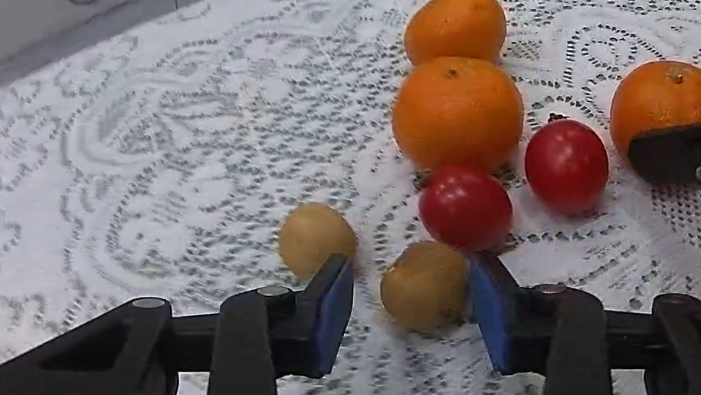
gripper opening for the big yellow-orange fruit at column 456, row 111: 4.7 centimeters
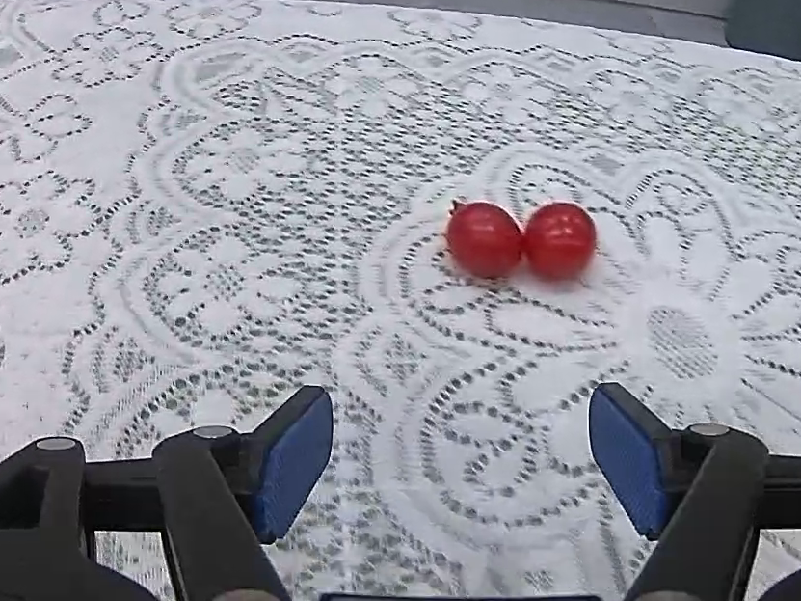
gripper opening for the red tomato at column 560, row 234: 2.9 centimeters
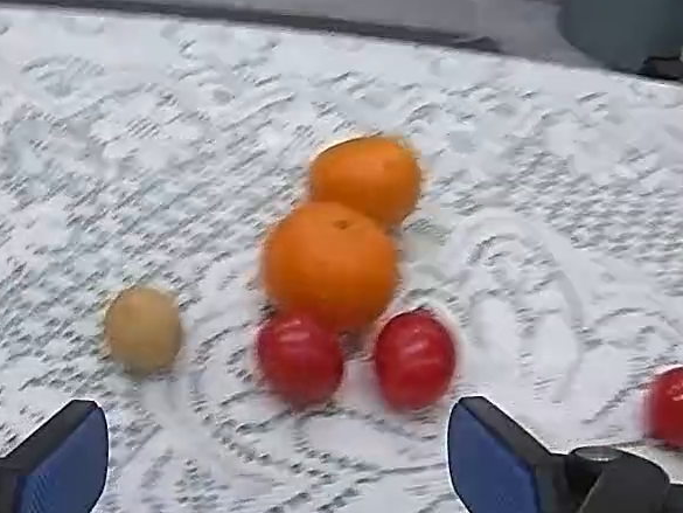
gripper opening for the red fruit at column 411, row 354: 2.7 centimeters
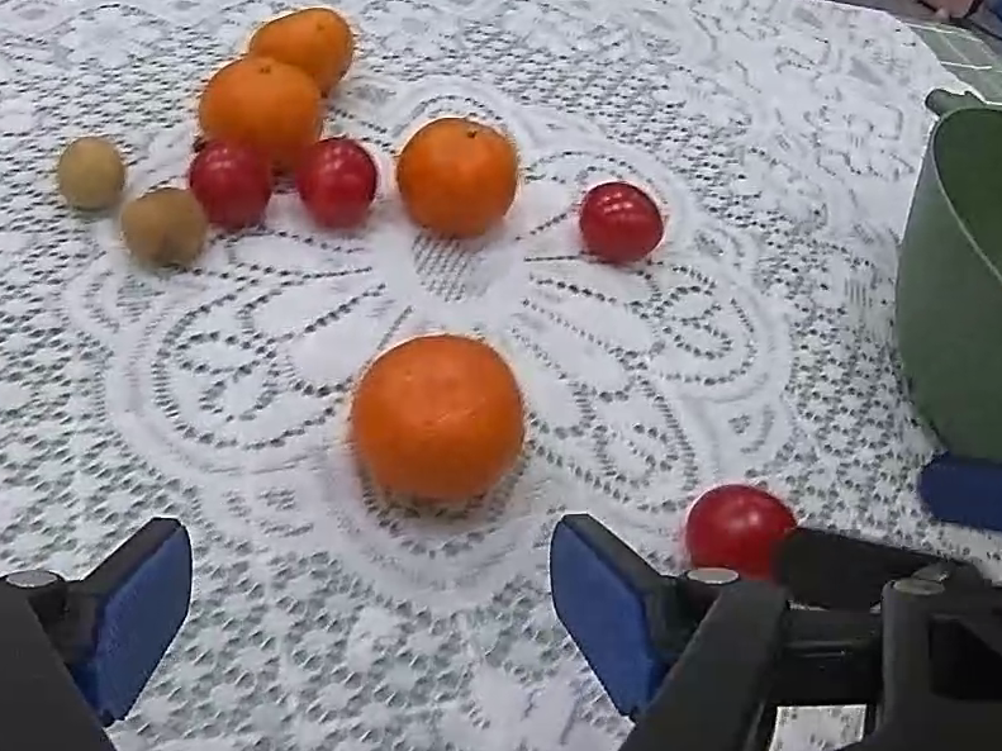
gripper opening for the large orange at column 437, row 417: 4.7 centimeters
